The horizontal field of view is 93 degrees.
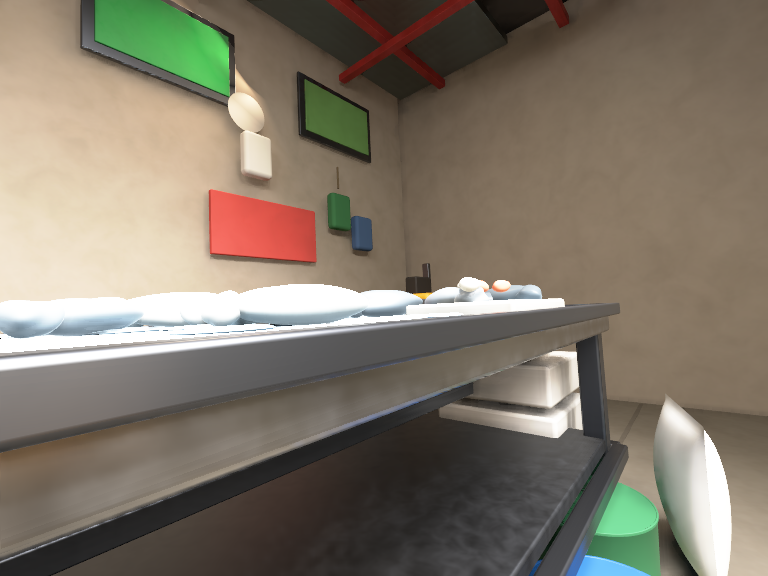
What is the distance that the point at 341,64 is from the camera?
448.6 cm

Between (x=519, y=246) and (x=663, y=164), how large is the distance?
143.9 cm

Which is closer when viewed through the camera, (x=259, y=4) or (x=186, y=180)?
(x=186, y=180)

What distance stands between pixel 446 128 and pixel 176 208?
340.7 centimetres

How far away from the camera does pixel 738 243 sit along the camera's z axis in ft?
9.651

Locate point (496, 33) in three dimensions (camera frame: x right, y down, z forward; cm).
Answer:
(125.5, -284.0, 406.5)

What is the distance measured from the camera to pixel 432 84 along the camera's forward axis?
4911 millimetres

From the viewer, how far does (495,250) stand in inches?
168.94

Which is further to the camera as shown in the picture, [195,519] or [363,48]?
[363,48]

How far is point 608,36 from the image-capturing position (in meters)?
3.564

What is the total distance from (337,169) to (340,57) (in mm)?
1420

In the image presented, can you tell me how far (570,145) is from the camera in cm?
377.4

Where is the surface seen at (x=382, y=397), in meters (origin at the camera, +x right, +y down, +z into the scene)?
(-0.002, 0.140, 0.466)

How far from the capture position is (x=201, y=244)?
10.007ft

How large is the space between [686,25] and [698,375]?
303.2cm

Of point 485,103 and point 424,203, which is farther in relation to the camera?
point 424,203

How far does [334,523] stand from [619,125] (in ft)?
13.444

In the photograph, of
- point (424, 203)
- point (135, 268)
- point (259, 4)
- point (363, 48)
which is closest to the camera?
point (135, 268)

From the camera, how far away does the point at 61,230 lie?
7.816 ft

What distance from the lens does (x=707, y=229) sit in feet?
10.059

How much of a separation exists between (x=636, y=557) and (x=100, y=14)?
418.0 centimetres

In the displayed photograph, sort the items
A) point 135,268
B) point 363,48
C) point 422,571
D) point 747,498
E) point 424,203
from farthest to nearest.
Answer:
point 424,203
point 363,48
point 135,268
point 747,498
point 422,571

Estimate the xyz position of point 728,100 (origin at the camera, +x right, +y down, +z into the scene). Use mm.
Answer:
(2830, -1541, 2993)
